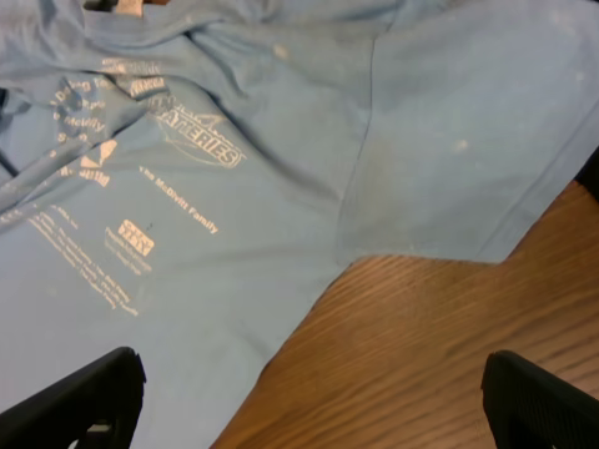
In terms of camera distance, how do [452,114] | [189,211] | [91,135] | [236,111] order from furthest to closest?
1. [91,135]
2. [189,211]
3. [236,111]
4. [452,114]

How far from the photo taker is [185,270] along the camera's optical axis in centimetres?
36.6

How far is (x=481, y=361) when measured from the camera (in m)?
0.28

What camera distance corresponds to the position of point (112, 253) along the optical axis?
398 mm

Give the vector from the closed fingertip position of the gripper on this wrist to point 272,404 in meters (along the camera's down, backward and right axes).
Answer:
(0.118, -0.247, -0.025)

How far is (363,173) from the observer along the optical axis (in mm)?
298

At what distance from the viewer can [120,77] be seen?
382 millimetres

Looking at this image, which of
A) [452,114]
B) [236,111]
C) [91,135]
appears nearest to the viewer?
[452,114]

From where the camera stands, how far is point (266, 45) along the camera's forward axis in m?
0.32

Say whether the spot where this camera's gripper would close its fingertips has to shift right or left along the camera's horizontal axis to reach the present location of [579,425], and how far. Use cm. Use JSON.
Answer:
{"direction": "right", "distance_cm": 4.1}

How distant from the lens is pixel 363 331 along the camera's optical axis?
30.7cm

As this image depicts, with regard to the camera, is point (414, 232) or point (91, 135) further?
point (91, 135)

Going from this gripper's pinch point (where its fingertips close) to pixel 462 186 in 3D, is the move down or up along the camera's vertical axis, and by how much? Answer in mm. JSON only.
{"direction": "up", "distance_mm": 60}

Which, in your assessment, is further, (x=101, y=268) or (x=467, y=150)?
(x=101, y=268)

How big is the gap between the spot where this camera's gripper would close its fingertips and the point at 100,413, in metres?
0.04

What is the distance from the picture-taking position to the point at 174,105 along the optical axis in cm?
35.8

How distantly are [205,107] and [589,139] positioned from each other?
0.28m

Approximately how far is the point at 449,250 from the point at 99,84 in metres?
0.35

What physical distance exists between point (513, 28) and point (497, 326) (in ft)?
0.62

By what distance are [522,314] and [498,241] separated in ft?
0.17

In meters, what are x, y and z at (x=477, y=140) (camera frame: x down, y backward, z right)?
(-0.054, -0.257, 0.115)

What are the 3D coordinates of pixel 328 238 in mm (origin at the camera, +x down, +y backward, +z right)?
(11, -312, 23)

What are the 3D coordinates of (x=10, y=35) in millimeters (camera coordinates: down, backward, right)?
(-182, -393, -278)

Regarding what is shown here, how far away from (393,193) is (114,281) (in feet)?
0.93

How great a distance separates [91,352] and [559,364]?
0.42 m

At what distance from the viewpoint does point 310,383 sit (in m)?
0.33

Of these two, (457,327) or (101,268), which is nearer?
(457,327)
